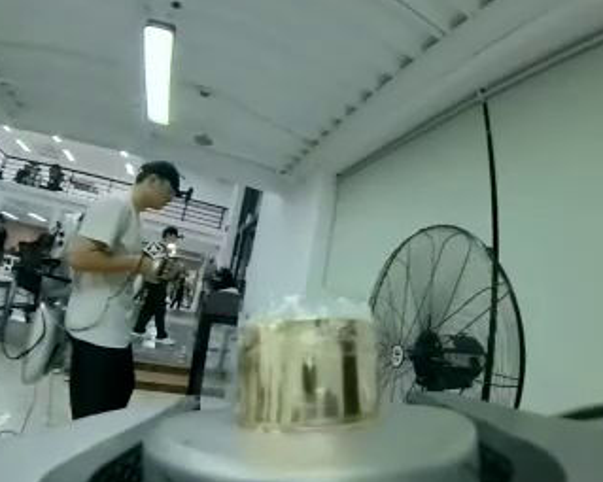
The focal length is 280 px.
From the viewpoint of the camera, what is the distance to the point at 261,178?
4257 mm

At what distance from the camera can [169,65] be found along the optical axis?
70.14 inches

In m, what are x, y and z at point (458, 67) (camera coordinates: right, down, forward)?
(0.976, -1.099, 1.502)

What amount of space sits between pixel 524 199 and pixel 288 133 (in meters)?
2.572

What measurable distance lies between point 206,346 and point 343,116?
8.195 feet

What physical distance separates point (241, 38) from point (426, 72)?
141.0cm

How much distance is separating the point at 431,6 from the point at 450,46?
0.940ft

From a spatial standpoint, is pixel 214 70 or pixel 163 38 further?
pixel 214 70

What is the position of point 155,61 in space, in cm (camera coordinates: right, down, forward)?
(-104.3, -129.6, 174.1)

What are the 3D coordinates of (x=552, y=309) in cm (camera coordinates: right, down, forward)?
(114.3, 30.3, 102.5)

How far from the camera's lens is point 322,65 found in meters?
2.121

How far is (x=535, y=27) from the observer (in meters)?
1.028

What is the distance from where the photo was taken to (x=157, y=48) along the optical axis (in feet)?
5.299

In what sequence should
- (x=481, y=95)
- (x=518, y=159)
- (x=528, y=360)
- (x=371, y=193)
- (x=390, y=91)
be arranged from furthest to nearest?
(x=371, y=193), (x=390, y=91), (x=481, y=95), (x=518, y=159), (x=528, y=360)

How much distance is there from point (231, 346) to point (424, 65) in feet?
7.192

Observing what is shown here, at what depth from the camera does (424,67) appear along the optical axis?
5.849 ft

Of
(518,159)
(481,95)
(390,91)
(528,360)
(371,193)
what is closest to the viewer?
(528,360)

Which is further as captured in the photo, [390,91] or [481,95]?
[390,91]

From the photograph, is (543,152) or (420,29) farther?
(420,29)

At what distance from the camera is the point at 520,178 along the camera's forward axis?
129.7 centimetres

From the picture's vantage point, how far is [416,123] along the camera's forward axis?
2.124m

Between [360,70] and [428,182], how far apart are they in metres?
1.067

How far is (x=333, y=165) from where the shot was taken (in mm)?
3138
